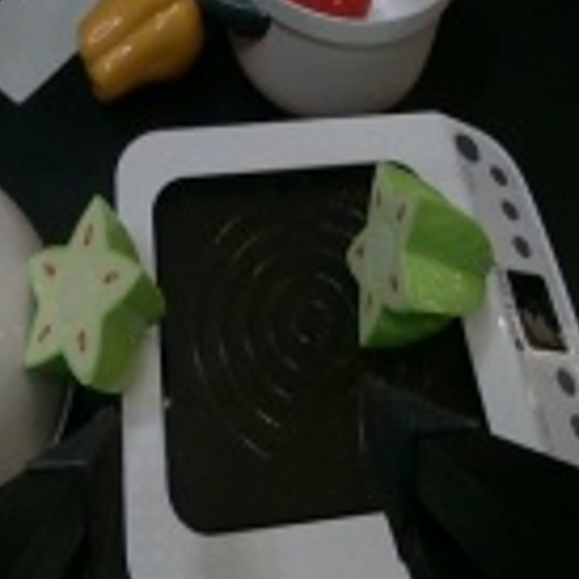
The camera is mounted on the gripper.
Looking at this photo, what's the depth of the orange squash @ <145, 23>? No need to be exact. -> around 31 cm
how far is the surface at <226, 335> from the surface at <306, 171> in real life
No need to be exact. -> around 7 cm
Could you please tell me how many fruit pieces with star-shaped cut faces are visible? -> There are two fruit pieces with star-shaped cut faces.
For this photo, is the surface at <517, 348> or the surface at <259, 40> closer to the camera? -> the surface at <517, 348>
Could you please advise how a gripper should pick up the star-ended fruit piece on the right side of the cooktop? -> Close the gripper gently around its ridged sides, and lift it straight up without squeezing too hard.
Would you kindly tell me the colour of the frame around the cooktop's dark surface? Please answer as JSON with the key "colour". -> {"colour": "white"}
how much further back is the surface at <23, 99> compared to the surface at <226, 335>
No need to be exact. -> around 8 cm
